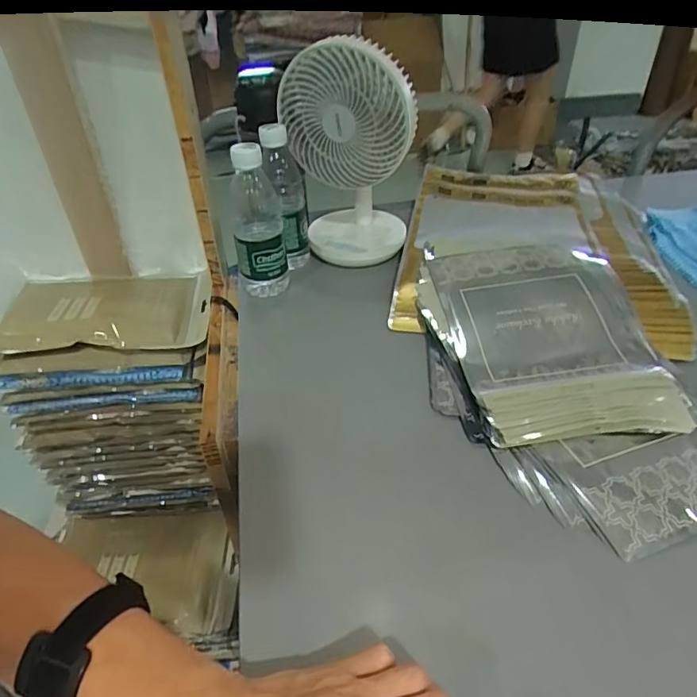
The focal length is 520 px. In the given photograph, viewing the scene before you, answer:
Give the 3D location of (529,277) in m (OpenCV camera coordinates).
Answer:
(0.205, -0.080, 0.584)

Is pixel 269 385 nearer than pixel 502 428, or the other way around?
pixel 502 428

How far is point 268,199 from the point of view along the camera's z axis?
0.605 m

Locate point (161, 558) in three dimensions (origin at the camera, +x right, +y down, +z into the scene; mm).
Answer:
(-235, 264, 649)

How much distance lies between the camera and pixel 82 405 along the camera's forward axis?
23.72 inches

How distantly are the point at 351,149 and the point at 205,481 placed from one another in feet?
1.565

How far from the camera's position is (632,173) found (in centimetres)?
88.4

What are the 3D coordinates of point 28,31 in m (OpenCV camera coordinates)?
(-0.281, -0.278, 0.453)

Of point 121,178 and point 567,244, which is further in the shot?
point 567,244

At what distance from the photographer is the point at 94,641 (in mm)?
277

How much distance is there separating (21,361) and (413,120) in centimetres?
51.8

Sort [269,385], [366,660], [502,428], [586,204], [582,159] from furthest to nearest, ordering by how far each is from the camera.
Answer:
[582,159] > [586,204] > [269,385] > [502,428] > [366,660]

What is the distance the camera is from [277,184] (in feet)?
2.071

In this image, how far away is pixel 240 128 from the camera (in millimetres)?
655

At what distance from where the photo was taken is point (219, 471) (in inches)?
19.14

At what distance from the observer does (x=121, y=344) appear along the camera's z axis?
0.563 meters

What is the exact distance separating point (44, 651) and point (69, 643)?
12 millimetres

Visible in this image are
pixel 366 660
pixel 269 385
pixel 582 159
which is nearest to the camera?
pixel 366 660

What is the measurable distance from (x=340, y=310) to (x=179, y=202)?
0.227 m

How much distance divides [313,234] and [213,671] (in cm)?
53.7

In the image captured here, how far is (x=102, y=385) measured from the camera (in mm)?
592

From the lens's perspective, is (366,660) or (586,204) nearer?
(366,660)

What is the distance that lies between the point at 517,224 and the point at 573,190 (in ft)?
0.679
